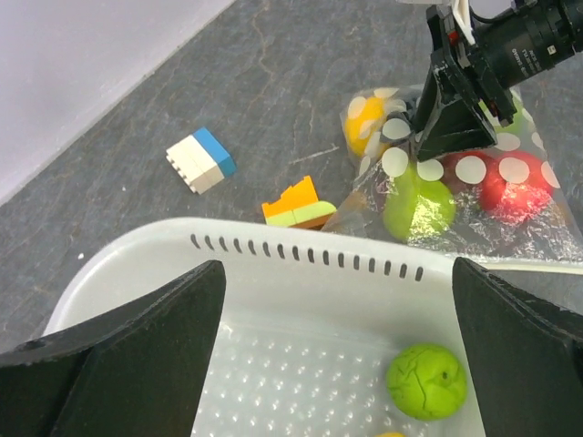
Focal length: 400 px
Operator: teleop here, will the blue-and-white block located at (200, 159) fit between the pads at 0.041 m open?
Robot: nope
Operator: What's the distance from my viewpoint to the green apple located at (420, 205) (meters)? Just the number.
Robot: 0.384
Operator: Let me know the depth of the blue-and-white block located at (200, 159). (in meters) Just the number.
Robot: 0.487
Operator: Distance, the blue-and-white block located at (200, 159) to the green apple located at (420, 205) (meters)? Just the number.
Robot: 0.278
